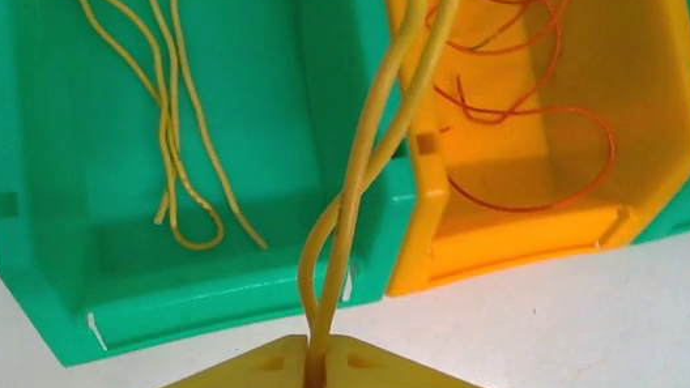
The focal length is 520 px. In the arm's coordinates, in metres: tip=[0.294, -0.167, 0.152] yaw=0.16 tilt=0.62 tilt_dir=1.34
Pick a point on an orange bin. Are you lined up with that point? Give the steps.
Orange bin: pixel (659, 54)
Spot straight below the gripper: (247, 299)
Error right in the picture: about 0.154 m
Error up in the picture: about 0.090 m
Picture right, in the arm's axes = (cos(yaw), sin(yaw)) = (cos(0.16), sin(0.16)) = (0.987, 0.159)
Picture up, in the arm's axes = (-sin(yaw), cos(yaw)) = (-0.159, 0.987)
Move = error right * picture right + error up * picture up = 0.154 * (0.987, 0.159) + 0.090 * (-0.159, 0.987) = (0.138, 0.113) m
Goal = tip + move = (0.294, -0.167) + (0.138, 0.113) = (0.432, -0.054) m
Distance to move = sqrt(0.138^2 + 0.113^2) = 0.178 m
Lined up (within 0.02 m)? 0.178 >= 0.02, so no
